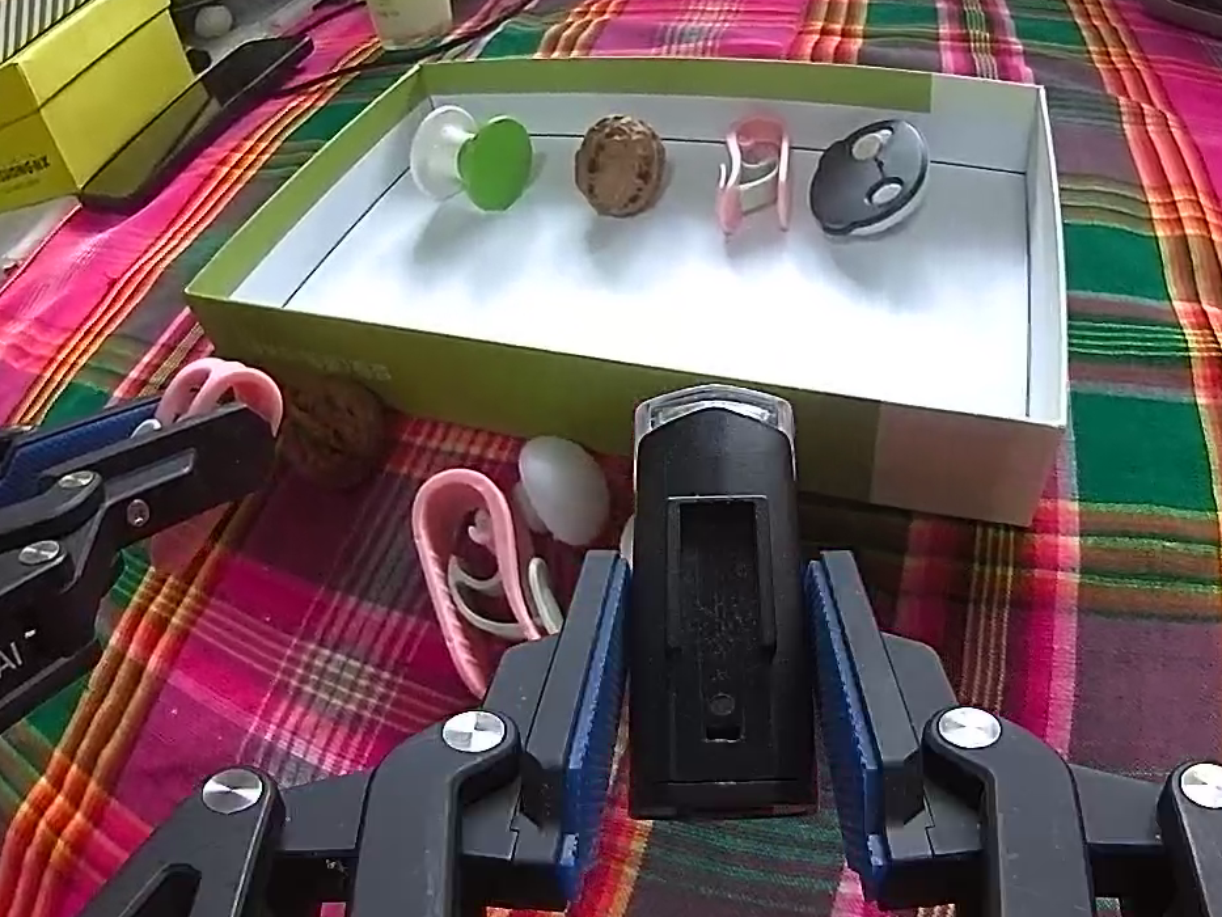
[request] To help someone find the pink clip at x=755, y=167, should I tell them to look left of the white ball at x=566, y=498 in the image?
[reply] No.
[request] To widen the gap between the white ball and the pink clip by moving only the pink clip, should it be shoved left or right in the image?
[reply] Right.
[request] Would the camera flash's light be stronger by the time it reached the pink clip than at the white ball?
[reply] No.
[request] If the camera moved only as far as the white ball is away, would it still fall short of the pink clip?
[reply] Yes.
